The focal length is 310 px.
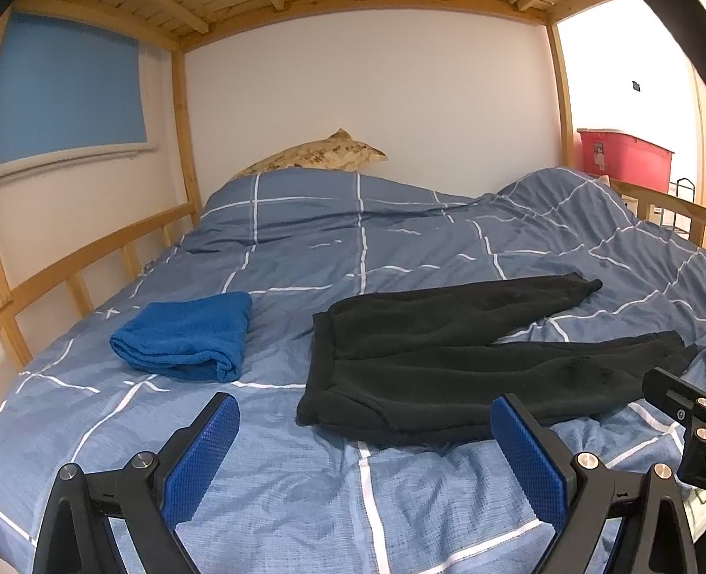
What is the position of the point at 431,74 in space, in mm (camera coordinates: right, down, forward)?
(348, -993, 1159)

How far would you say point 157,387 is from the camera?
0.368 m

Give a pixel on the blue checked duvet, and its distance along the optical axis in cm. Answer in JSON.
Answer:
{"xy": [358, 511], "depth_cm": 19.5}

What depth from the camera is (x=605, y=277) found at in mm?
520

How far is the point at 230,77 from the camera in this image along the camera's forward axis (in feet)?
3.824

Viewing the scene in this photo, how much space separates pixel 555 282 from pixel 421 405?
1.432ft

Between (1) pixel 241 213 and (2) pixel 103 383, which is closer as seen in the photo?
(2) pixel 103 383

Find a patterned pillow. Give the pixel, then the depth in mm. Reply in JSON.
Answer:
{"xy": [318, 157], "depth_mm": 1021}

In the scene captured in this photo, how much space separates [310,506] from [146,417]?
9.71 inches

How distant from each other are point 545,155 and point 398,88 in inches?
31.53

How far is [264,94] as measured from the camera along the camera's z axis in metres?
1.211

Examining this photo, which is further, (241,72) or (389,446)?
(241,72)

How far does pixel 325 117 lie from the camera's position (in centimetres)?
125.6

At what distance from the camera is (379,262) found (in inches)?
26.48

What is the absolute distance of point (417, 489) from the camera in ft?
0.680

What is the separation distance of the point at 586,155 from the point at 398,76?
40.05 inches

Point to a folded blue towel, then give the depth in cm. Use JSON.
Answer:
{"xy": [187, 336], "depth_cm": 42.8}

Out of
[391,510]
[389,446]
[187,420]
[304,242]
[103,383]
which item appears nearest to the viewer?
[391,510]

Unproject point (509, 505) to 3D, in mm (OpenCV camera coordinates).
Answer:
(120, 166, 172)

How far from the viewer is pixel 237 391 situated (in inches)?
14.57
